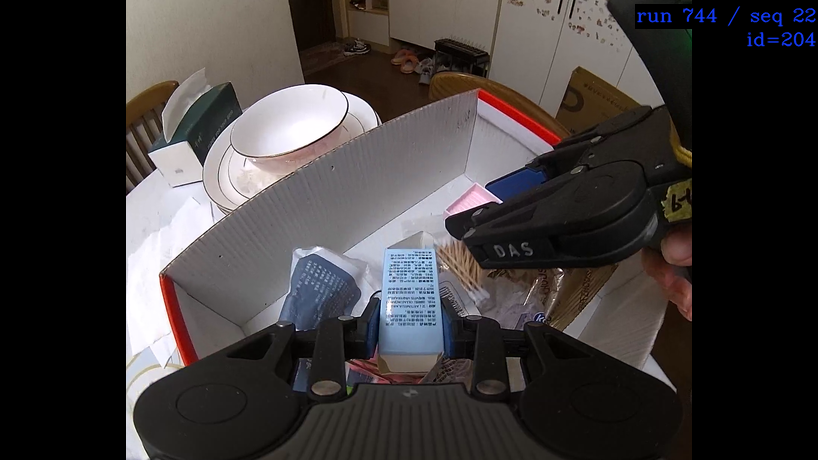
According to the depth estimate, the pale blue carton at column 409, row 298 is 5.4 inches from the camera.
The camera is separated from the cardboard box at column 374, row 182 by 8.4 inches.
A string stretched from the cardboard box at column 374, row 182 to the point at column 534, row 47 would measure 66.1 inches.
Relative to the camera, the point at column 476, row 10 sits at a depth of 53.4 inches.
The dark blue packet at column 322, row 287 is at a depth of 6.7 inches.
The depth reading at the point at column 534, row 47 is 50.6 inches.
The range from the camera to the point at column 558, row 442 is 1.5 inches.
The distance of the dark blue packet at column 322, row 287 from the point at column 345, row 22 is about 118.2 inches.
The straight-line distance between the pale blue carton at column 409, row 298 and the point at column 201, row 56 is 43.4 inches.
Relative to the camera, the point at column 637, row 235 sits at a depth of 2.5 inches.
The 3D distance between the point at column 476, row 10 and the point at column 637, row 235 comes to 76.5 inches.
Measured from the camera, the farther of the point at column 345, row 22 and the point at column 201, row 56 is the point at column 345, row 22.
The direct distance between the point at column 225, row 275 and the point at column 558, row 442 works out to 7.7 inches.
